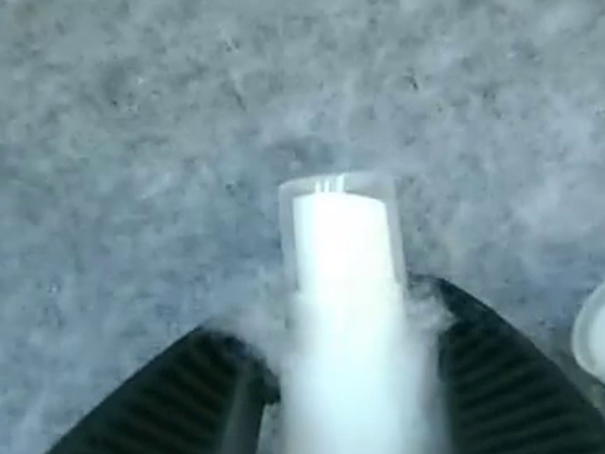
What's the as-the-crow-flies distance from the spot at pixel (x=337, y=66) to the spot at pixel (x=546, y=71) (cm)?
3.1 cm
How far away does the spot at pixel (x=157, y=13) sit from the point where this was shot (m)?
0.110 m
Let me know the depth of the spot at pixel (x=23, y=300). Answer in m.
0.125 m
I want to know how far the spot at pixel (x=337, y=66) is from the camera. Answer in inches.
4.3 in
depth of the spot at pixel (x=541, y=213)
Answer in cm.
11.3 cm
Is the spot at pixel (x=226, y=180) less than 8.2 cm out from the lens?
no
